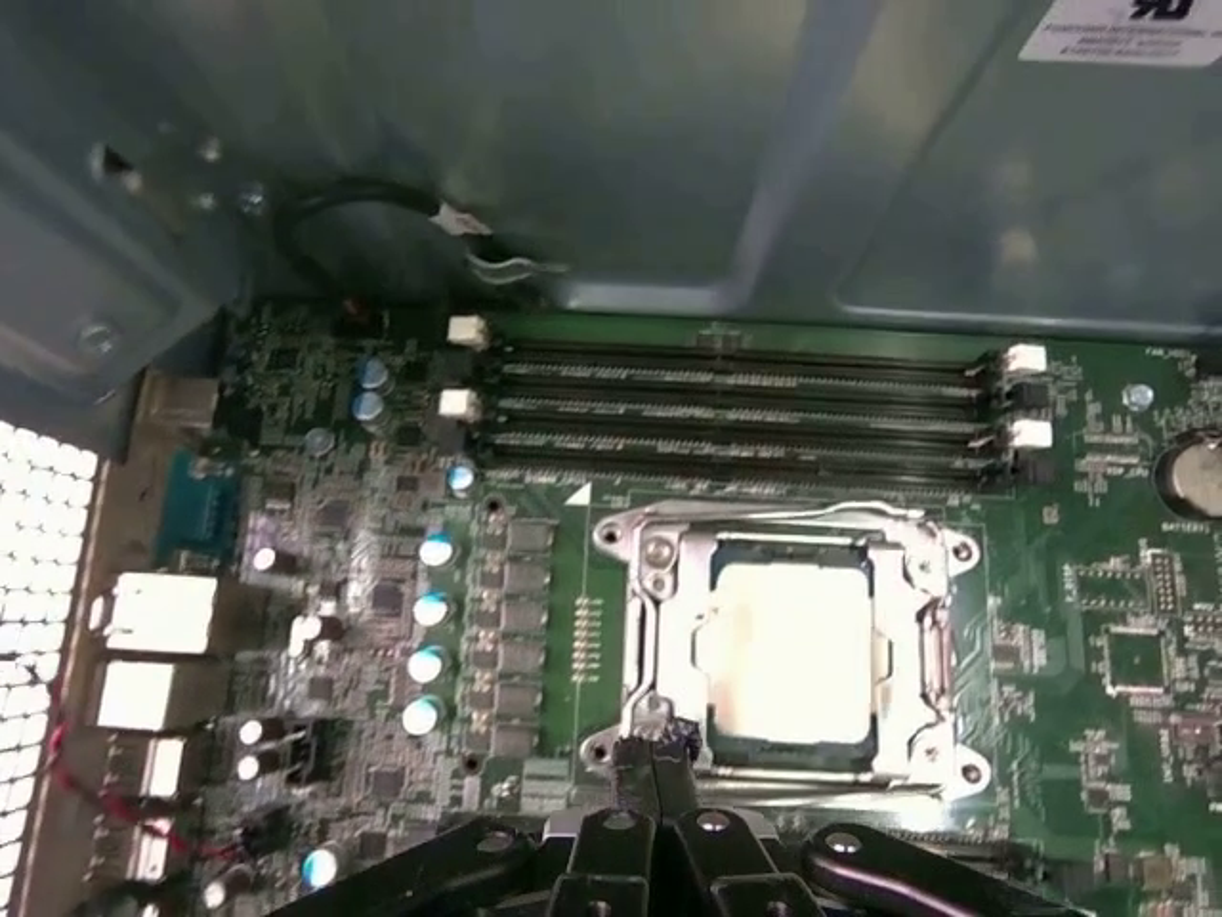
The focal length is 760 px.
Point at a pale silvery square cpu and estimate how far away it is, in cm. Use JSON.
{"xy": [795, 656], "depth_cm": 19.1}
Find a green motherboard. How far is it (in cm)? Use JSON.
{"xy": [1127, 633], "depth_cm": 20.0}
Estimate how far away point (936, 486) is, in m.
0.206
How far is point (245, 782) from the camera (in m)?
0.191
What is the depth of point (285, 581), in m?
0.202
